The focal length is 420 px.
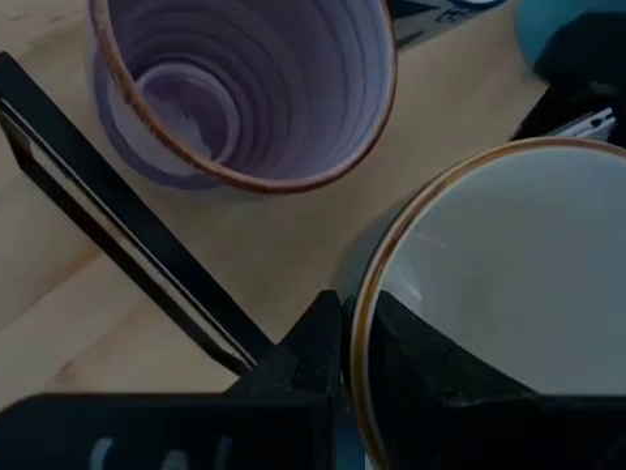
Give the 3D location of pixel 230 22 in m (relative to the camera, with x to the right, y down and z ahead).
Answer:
(-0.033, -0.084, 0.168)

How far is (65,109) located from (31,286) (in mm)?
130

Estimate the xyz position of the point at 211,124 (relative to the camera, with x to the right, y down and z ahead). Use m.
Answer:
(-0.049, -0.053, 0.205)

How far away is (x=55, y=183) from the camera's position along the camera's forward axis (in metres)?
0.304

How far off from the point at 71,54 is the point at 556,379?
35.9 centimetres

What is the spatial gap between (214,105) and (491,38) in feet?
0.825

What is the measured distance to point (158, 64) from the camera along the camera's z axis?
0.187 m

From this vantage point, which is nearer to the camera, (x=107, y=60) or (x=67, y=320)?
(x=107, y=60)

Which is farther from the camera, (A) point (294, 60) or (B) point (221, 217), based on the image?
(B) point (221, 217)

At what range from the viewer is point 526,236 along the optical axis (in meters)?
0.117

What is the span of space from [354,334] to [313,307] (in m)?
0.011

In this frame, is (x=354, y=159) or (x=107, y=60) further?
(x=354, y=159)

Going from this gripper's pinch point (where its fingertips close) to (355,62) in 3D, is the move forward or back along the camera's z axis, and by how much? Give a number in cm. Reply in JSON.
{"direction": "forward", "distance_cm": 3.2}

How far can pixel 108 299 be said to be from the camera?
32.2 centimetres

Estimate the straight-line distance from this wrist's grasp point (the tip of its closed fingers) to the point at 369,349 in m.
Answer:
0.019

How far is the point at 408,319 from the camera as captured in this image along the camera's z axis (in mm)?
86

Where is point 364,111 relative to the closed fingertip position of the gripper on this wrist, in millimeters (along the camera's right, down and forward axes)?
(5, -60, 27)

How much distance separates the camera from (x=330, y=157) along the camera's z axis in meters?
0.136

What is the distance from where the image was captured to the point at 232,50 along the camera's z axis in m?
0.180

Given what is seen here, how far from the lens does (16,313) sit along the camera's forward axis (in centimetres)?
29.3

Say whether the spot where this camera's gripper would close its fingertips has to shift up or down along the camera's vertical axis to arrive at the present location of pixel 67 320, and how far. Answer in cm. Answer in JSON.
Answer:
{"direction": "down", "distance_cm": 4.2}

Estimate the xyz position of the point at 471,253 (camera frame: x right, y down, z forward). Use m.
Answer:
(0.046, 0.006, 0.121)

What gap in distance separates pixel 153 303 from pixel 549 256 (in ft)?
0.978

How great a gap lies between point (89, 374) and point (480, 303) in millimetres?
299

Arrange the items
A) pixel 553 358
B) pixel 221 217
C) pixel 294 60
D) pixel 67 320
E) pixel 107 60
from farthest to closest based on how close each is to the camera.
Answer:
pixel 221 217
pixel 67 320
pixel 294 60
pixel 553 358
pixel 107 60

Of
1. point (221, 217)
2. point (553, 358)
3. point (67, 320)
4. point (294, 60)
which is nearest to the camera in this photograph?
point (553, 358)

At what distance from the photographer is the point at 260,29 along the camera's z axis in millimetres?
165
